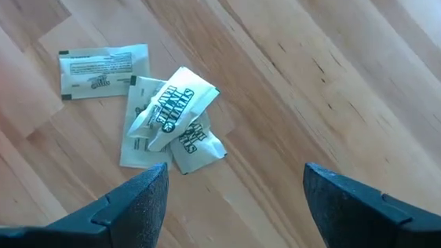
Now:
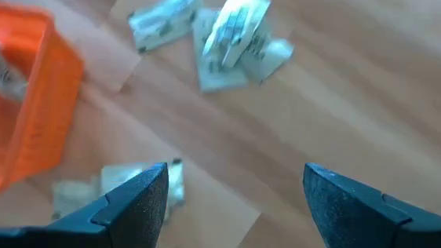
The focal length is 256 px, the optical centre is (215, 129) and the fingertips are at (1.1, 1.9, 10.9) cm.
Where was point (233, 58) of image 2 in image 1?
[161, 143]
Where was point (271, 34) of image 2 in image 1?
[210, 128]
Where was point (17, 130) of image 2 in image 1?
out of view
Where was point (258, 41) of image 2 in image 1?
[193, 132]
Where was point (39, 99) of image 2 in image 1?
out of view
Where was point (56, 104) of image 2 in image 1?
out of view
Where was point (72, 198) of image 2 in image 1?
out of view
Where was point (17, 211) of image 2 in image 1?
out of view
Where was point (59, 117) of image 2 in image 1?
out of view
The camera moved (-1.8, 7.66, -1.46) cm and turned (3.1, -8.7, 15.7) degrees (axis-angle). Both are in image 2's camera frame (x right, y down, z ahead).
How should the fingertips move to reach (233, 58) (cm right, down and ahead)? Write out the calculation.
Same point in image 1: (161, 143)
Lens distortion: small
Corrected for the turn = (161, 143) rotated by (-3.1, 8.7, -15.7) degrees = (208, 165)
Parallax in y = 165 − 58 = 107 px
Pixels from centre = 165 − 129 = 36 px
Depth = (focal length × move down − pixels from centre × move ahead) ÷ parallax = (256 × 7.66 − 36 × (-1.46)) ÷ 107 = (1960.96 − (-52.56)) ÷ 107 = 2013.52 ÷ 107 = 18.8 cm
Right of the camera = (x − centre x) × depth ÷ focal length = (233 − 215) × 18.8 ÷ 256 = 1.3 cm
Down from the camera = (y − centre y) × depth ÷ focal length = (58 − 129) × 18.8 ÷ 256 = -5.2 cm
Offset = (right, down, depth) − fingertips = (1.3, -5.2, 18.8) − (1.1, 1.9, 10.9) = (0.2, -7.1, 7.9) cm
Between the fingers? no
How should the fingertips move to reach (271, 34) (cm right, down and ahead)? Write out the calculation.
Same point in image 1: (210, 128)
Lens distortion: small
Corrected for the turn = (210, 128) rotated by (-3.1, 8.7, -15.7) degrees = (250, 138)
Parallax in y = 138 − 34 = 104 px
Pixels from centre = 138 − 129 = 9 px
Depth = (focal length × move down − pixels from centre × move ahead) ÷ parallax = (256 × 7.66 − 9 × (-1.46)) ÷ 104 = (1960.96 − (-13.14)) ÷ 104 = 1974.1 ÷ 104 = 19.0 cm
Right of the camera = (x − centre x) × depth ÷ focal length = (271 − 215) × 19.0 ÷ 256 = 4.2 cm
Down from the camera = (y − centre y) × depth ÷ focal length = (34 − 129) × 19.0 ÷ 256 = -7.1 cm
Offset = (right, down, depth) − fingertips = (4.2, -7.1, 19.0) − (1.1, 1.9, 10.9) = (3.1, -9.0, 8.1) cm
Between the fingers? no
